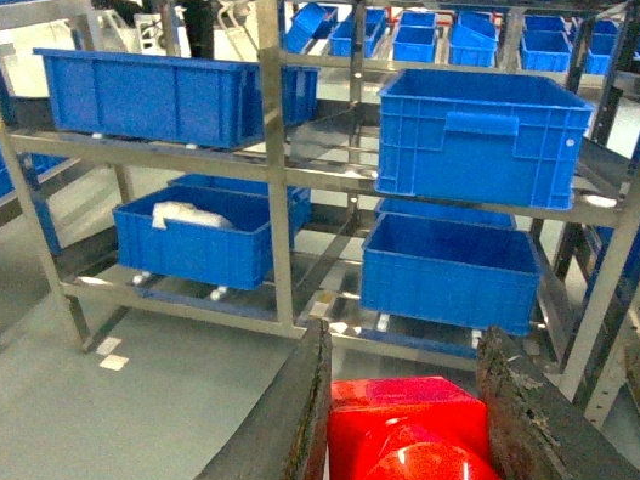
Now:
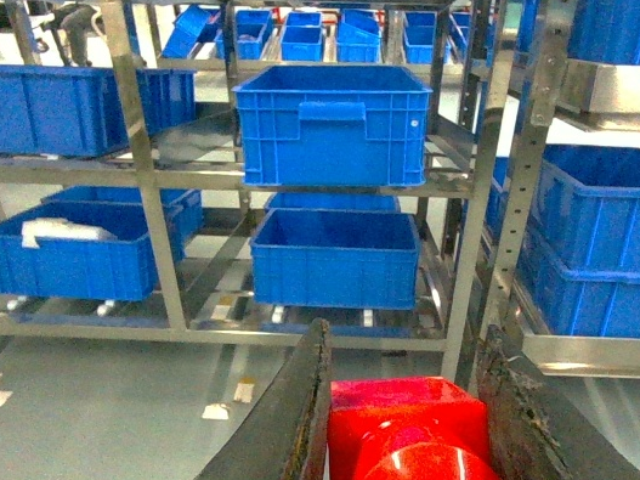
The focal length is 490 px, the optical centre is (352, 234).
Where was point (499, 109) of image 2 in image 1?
out of view
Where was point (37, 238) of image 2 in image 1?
[165, 220]
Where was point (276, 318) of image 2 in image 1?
[381, 326]
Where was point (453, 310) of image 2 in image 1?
[576, 345]
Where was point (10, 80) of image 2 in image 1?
[162, 71]
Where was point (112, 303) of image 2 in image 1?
[224, 289]
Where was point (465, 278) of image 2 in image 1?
[596, 312]
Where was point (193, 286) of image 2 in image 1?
[302, 282]
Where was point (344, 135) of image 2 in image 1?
[490, 149]
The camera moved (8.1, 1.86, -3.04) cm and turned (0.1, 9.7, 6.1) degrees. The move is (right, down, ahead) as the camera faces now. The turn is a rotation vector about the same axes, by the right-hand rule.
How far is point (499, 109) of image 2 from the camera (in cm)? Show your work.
In image 1: out of view, so can't triangulate
Depth ≈ 86.5 cm
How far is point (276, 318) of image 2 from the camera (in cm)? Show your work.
In image 1: (381, 326)
Lens distortion: small
With the camera's turn undone = (381, 326) rotated by (-0.1, -9.7, -6.1) degrees = (308, 328)
Disparity in x = 308 - 276 = 32 px
Pixels from centre = 308 - 352 = -44 px
Depth = (focal length × move right - pixels from centre × move ahead) / disparity = (490 × 8.1 - (-44) × (-3.04)) / 32 = (3969 - 133.76) / 32 = 3835.24 / 32 = 119.9 cm
